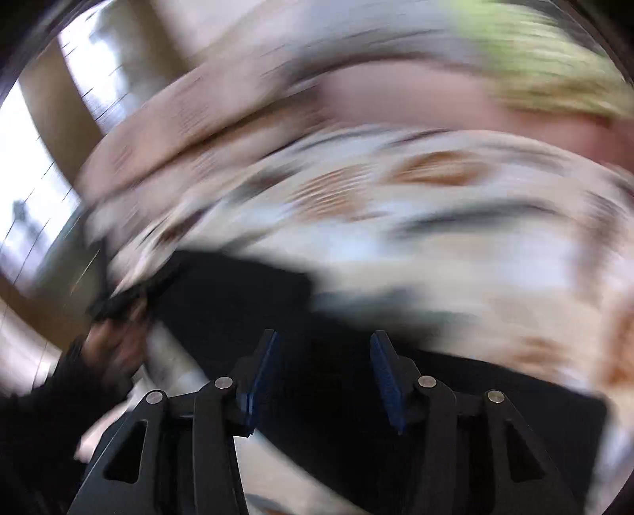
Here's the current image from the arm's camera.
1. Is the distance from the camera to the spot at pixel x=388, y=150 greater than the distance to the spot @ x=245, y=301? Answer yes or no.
yes
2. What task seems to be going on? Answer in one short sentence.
Someone seems to be handling or folding a black cloth item on a bed.
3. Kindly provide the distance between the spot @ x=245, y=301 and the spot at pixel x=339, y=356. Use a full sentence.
Measured in 3D, the distance from the spot @ x=245, y=301 to the spot at pixel x=339, y=356 is 125 millimetres.
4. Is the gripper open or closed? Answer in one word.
Open
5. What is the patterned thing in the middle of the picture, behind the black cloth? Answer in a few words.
A cream and brown patterned blanket or bedspread
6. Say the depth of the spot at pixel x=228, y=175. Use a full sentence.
The camera is separated from the spot at pixel x=228, y=175 by 500 millimetres.
